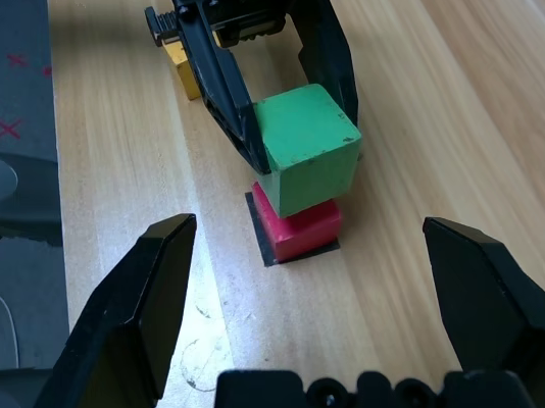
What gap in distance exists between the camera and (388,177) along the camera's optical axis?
283 mm

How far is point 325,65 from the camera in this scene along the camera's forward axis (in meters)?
0.20

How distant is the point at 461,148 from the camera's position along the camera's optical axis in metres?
0.29

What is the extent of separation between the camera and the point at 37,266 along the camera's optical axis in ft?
3.46

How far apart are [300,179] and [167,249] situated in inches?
3.58

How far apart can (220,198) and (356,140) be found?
0.13 metres

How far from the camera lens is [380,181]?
0.924ft

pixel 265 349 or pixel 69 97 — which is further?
pixel 69 97

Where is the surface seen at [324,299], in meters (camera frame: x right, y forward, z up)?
(0.032, 0.248, -0.059)

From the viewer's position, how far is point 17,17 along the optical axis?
140.7cm

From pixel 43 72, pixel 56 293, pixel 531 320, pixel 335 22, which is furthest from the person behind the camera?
pixel 43 72

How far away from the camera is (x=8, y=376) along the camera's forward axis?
0.39m

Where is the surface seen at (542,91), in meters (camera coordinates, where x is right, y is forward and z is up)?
(0.207, 0.305, 0.087)

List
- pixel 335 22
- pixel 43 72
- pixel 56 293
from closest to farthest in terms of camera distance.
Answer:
pixel 335 22 → pixel 56 293 → pixel 43 72

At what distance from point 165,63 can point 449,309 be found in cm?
29.6

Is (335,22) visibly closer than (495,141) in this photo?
Yes

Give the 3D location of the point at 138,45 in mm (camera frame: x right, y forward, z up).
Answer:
(-113, 339, 133)

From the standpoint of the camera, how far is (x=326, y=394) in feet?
0.20

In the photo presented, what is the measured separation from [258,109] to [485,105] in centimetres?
20.7

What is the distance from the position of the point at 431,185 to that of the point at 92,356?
0.26 m

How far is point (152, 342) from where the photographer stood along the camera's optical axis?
8.7 centimetres

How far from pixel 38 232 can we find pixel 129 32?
0.26m

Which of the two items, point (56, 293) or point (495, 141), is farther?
point (56, 293)
